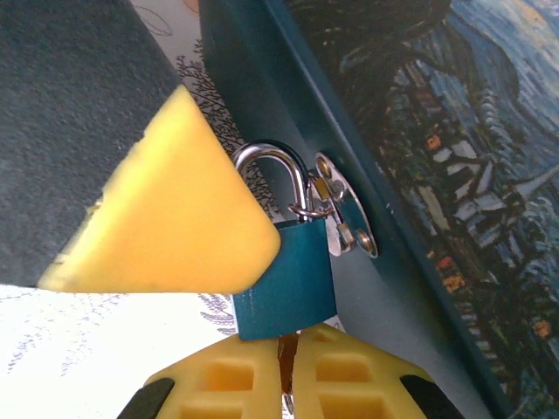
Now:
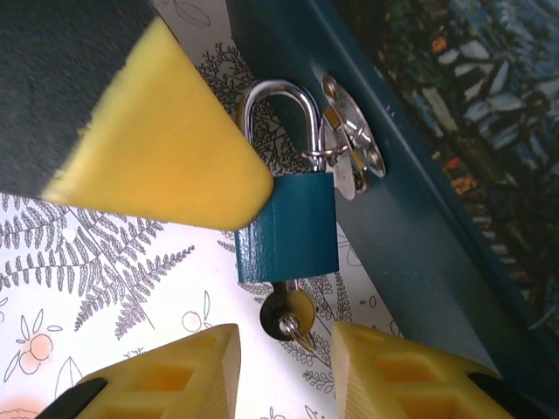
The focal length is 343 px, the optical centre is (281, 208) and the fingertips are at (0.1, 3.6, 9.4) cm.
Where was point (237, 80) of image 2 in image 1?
[200, 98]
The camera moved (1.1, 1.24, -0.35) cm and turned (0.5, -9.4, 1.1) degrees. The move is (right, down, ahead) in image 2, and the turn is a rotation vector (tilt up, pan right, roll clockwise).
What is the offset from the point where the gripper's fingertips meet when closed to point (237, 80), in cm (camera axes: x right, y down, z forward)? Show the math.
Match in image 1: (200, 98)
Lens distortion: small
With the camera's turn undone = (200, 98) rotated by (-0.5, 9.4, -1.1) degrees = (256, 105)
Shift in y = 105 - 80 = 25 px
Pixels from centre = 105 - 208 = -103 px
Depth = (focal length * move down - pixels from centre * move ahead) / shift = (343 * 1.24 - (-103) * (-0.35)) / 25 = (425.32 - 36.05) / 25 = 389.27 / 25 = 15.6 cm
Right of the camera = (x - centre x) * depth / focal length = (237 - 281) * 15.6 / 343 = -2.0 cm
Down from the camera = (y - centre y) * depth / focal length = (80 - 208) * 15.6 / 343 = -5.8 cm
Offset = (right, down, depth) - fingertips = (-2.0, -5.8, 15.6) - (0.1, 3.6, 9.4) = (-2.1, -9.4, 6.2) cm
Would closing now pinch that exact spot? no
